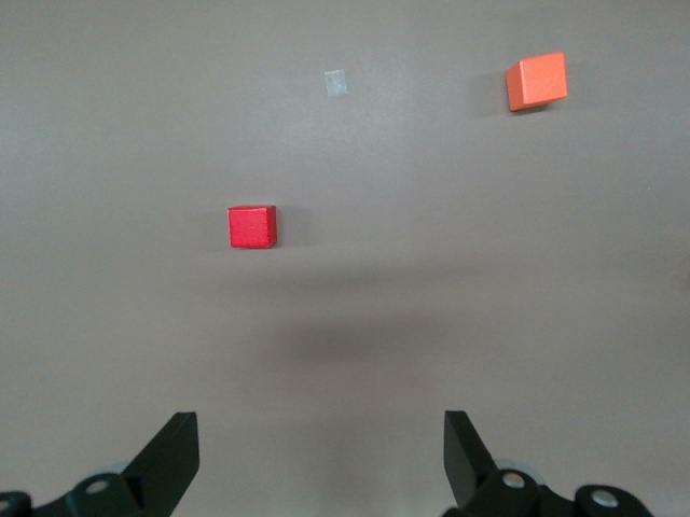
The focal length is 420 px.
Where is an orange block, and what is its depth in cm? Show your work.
Pixel: (535, 80)
Opposite edges: (532, 57), (541, 104)
Span in the image = √((541 - 532)² + (104 - 57)²) = 48 px
Actual span ≈ 5.2 cm
Depth = focal length · actual span / span in the image = 420 · 5.2 / 48 = 45.5 cm
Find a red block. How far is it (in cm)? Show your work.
Pixel: (252, 223)
Opposite edges: (228, 227), (276, 225)
Span in the image = √((276 - 228)² + (227 - 225)²) = 48 px
Actual span ≈ 5.8 cm
Depth = focal length · actual span / span in the image = 420 · 5.8 / 48 = 50.8 cm
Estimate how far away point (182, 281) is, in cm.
57.5
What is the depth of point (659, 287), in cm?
56.0
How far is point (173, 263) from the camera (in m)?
0.570
